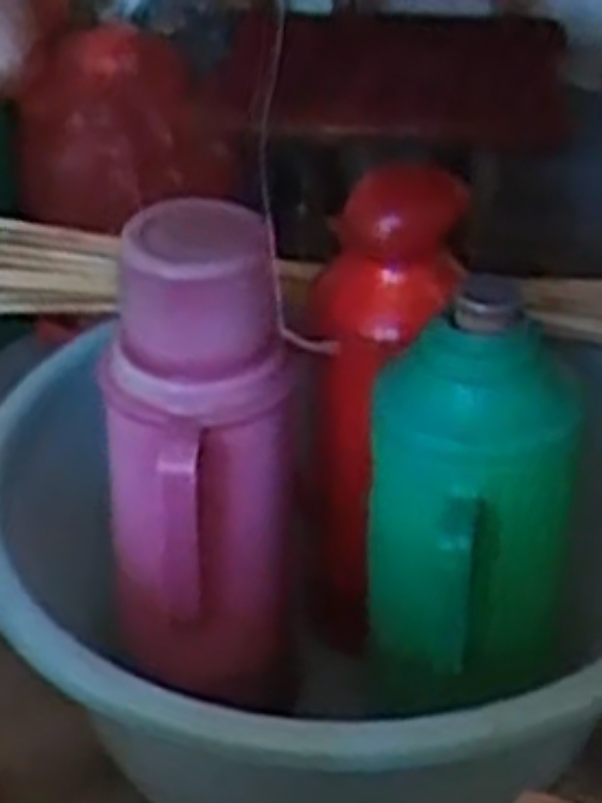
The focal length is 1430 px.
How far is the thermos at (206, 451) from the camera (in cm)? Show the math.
Edges: (193, 199), (193, 694)
Physical size across the line of sight ~ 31.3 cm
Size in the image = 694 - 199 = 495 px
Distance from the camera = focal length * physical size / size in the image = 1430 * 31.3 / 495 = 90.4 cm
